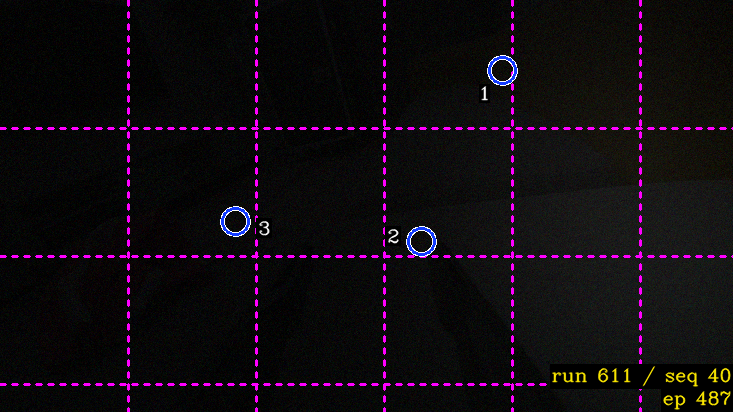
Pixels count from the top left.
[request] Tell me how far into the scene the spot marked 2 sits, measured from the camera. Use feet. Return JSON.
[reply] {"answer_ft": 1}
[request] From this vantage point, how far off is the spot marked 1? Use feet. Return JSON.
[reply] {"answer_ft": 5}
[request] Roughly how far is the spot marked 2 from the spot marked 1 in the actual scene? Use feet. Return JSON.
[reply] {"answer_ft": 5}
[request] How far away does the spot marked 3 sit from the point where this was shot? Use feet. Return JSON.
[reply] {"answer_ft": 6}
